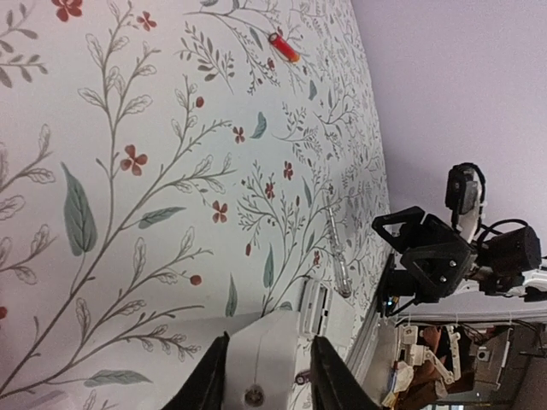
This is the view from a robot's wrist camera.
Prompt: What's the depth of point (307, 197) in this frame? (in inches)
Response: I'd estimate 10.7 in.

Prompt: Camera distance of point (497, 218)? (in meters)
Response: It's about 0.624 m away.

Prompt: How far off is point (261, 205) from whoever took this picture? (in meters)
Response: 0.205 m, roughly.

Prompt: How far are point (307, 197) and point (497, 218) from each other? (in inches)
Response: About 26.6 in apart.

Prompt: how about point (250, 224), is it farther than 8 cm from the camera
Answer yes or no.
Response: Yes.

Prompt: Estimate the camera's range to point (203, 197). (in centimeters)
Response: The depth is 15.7 cm.

